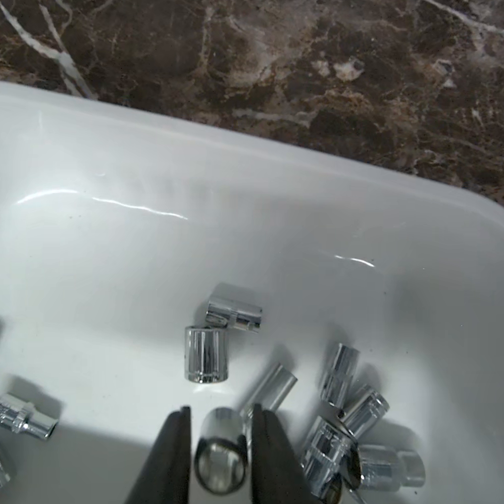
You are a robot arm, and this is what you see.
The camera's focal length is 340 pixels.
Along the tool axis, the short socket seen at 206,342 sits beyond the tool tip by 5.5 centimeters.
The left-right offset of the short socket seen at 206,342 with respect to the end effector is 0.6 centimeters left.
